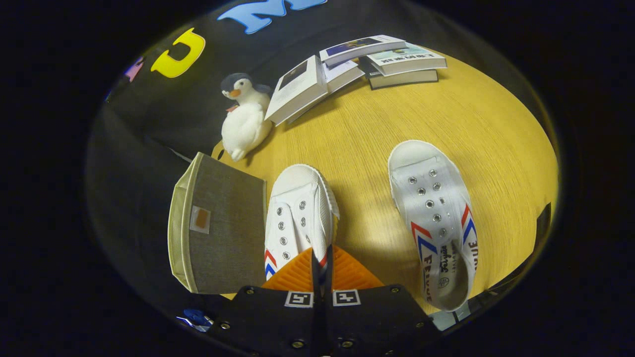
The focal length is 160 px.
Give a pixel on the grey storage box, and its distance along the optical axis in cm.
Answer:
(223, 223), 21.8 cm

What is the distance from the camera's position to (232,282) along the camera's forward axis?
0.178m

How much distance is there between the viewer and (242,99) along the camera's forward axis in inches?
15.45

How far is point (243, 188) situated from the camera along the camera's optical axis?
29.1cm

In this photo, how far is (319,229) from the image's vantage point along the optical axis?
0.129 meters

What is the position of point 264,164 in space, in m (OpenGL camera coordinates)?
(-0.144, 0.057, -0.387)

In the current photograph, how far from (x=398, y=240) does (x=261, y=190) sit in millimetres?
283

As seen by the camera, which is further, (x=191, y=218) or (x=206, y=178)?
(x=206, y=178)

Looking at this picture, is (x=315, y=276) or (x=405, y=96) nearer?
(x=315, y=276)

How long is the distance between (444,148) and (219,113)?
0.884 meters

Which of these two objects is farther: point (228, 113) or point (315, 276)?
point (228, 113)

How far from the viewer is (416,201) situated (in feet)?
0.505

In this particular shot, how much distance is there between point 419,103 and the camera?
22.6 cm

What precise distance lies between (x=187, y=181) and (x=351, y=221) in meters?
0.379

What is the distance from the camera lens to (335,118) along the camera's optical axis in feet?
1.034

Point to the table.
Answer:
[471, 129]

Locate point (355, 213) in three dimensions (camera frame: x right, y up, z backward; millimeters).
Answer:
(50, -49, -233)

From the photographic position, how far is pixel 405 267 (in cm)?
17.0

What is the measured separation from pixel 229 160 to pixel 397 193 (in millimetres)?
575
